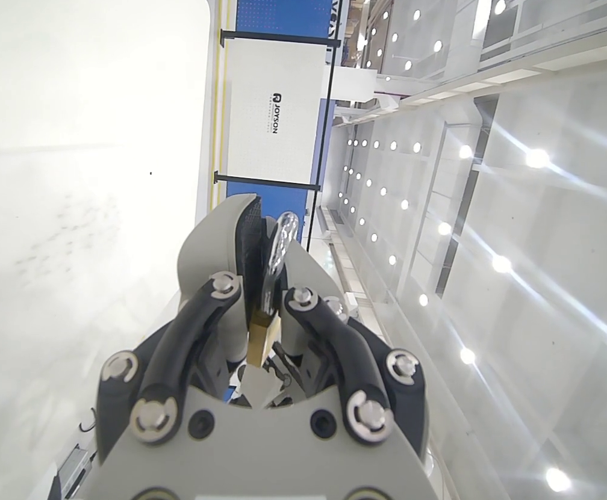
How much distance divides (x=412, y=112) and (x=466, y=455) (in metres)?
10.494

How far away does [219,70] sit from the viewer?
2.803 metres

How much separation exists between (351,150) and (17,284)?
40.101ft

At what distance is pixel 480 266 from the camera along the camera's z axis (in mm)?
8176

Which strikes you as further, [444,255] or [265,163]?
[444,255]

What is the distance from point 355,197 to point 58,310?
41.364 ft

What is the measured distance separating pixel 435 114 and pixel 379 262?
5.520 m

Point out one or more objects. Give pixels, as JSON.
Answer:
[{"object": "silvery shackle", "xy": [283, 228]}]

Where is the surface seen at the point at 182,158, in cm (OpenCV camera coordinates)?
(-22.8, -17.3, 51.3)

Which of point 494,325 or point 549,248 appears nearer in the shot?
point 549,248

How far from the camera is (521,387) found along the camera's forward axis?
21.626 feet

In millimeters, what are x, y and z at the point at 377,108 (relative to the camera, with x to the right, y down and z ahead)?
(2862, -5475, 10989)

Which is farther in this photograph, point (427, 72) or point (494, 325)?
point (427, 72)

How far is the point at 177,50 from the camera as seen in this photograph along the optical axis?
40.6 centimetres

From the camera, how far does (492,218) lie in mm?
8070

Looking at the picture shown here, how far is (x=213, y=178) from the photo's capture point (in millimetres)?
3256

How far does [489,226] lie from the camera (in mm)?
8123

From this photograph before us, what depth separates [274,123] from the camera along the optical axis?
9.837ft
